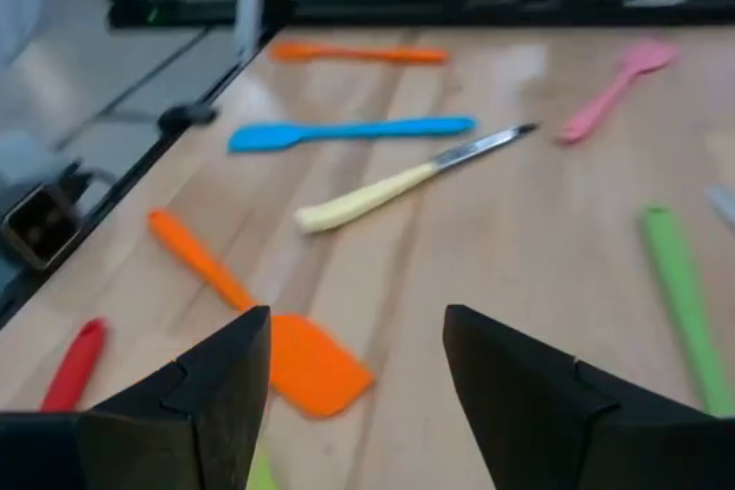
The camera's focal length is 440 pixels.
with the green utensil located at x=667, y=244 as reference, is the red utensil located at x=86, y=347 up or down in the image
down
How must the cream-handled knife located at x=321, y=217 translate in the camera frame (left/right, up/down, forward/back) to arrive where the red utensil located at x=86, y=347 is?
left by 131 millimeters, down by 75 millimeters, back by 47 millimeters
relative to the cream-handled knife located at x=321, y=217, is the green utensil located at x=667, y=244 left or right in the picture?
right
